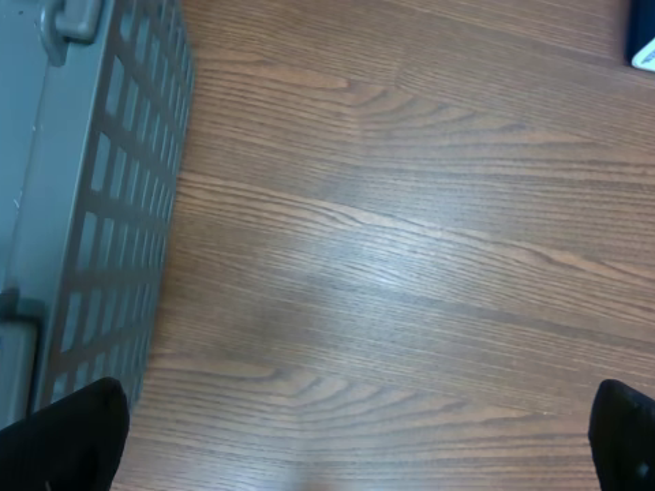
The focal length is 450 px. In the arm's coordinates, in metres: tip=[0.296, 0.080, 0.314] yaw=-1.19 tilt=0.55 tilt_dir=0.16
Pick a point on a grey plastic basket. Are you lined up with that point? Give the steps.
Grey plastic basket: pixel (52, 96)
Spot straight below the gripper: (307, 309)
Offset right in the image ≈ -0.107 m
Offset up in the image ≈ 0.098 m
Image right, in the arm's axes = (cos(yaw), sin(yaw)) = (cos(-1.19), sin(-1.19)) = (0.372, -0.928)
Image up, in the arm's axes = (-sin(yaw), cos(yaw)) = (0.928, 0.372)
Move = offset right × image right + offset up × image up = -0.107 × (0.372, -0.928) + 0.098 × (0.928, 0.372) = (0.051, 0.136) m
Goal = tip + move = (0.296, 0.080) + (0.051, 0.136) = (0.347, 0.216) m
Distance to move = √(0.051² + 0.136²) = 0.145 m
Lined up (within 0.02 m)? 0.145 ≥ 0.02, so no
